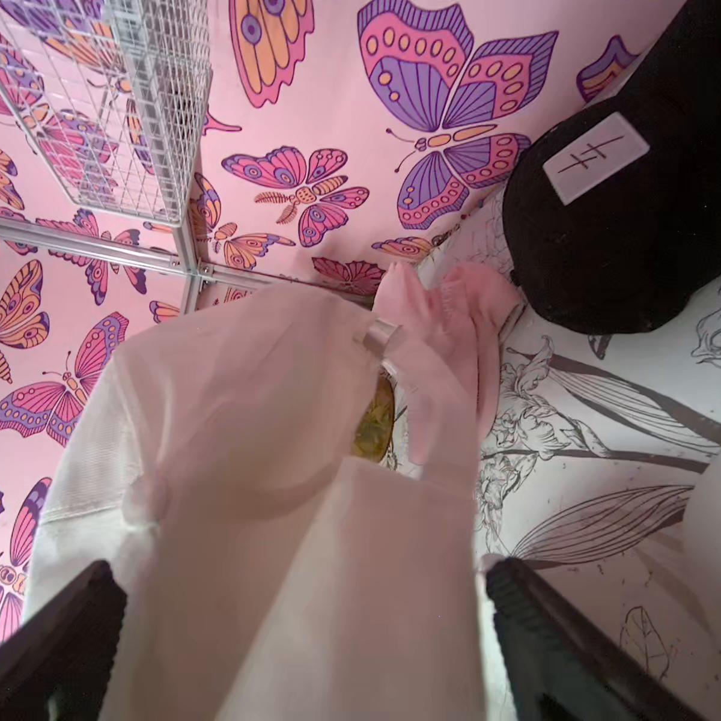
(1) With the camera turned upside down around its lens axis, which side of the pink cap @ (455, 331) would the white-patched black cap @ (641, 205) be on, right or left?
A: right
B: left
Solution: B
(2) Which side should I shove the white-patched black cap @ (641, 205) from, left or right, so it slides out of the frame across the closer side edge?
A: left
B: right
Solution: A
(3) If someone wrongly assumed the white-patched black cap @ (641, 205) and the pink cap @ (455, 331) were equally far from the camera, would they overestimate or underestimate how big the white-patched black cap @ (641, 205) is compared with the pink cap @ (455, 331)?
A: underestimate
B: overestimate
Solution: B
